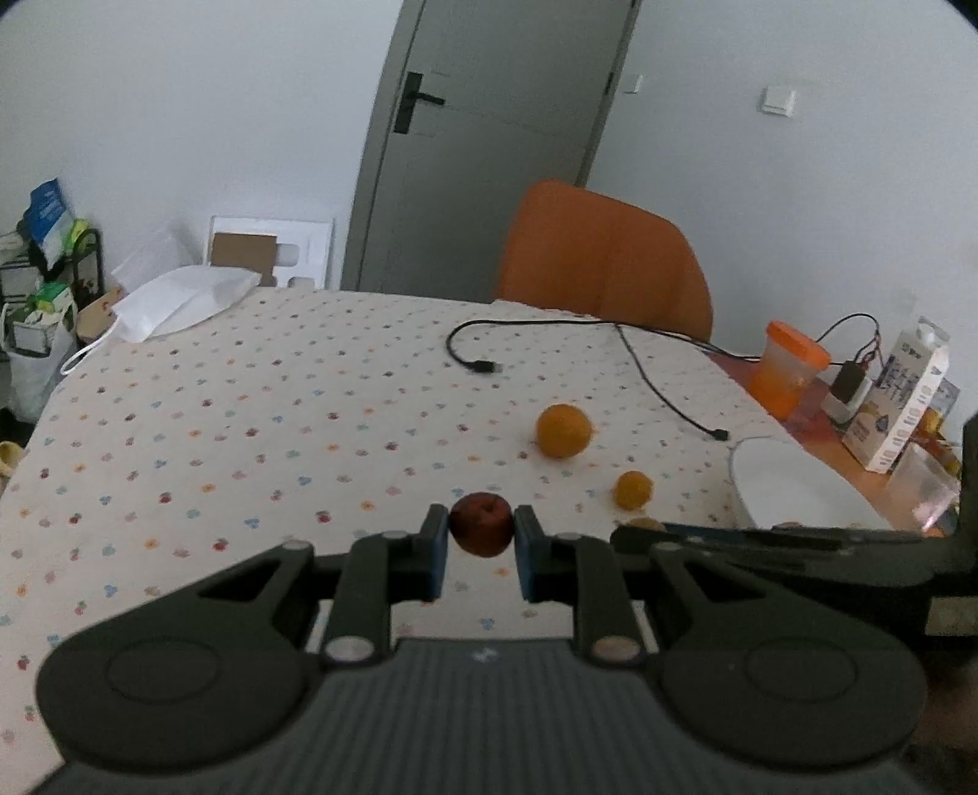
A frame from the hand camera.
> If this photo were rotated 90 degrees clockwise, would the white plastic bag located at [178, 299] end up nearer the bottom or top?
top
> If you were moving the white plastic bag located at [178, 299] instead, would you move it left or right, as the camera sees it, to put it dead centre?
right
